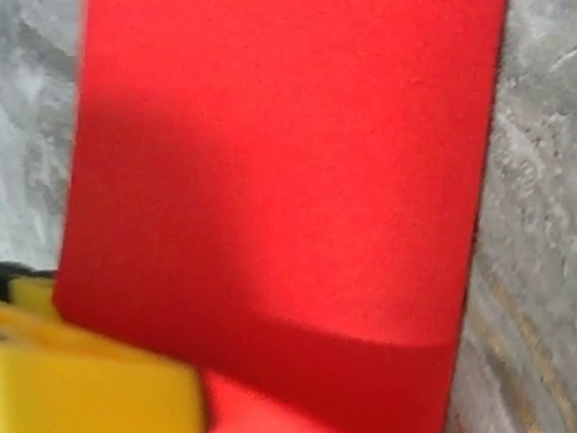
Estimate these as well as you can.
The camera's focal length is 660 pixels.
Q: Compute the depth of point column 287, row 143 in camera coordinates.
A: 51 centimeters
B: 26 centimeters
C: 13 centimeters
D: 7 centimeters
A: C
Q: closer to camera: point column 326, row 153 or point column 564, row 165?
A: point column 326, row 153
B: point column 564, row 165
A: B
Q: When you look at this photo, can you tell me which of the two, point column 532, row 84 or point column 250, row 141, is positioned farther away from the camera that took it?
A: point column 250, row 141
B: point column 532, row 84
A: A
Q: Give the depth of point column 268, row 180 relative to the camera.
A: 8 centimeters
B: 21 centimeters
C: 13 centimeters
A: C
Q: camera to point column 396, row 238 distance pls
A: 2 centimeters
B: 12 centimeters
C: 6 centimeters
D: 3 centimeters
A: B
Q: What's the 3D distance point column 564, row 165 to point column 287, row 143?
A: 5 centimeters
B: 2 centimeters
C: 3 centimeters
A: A
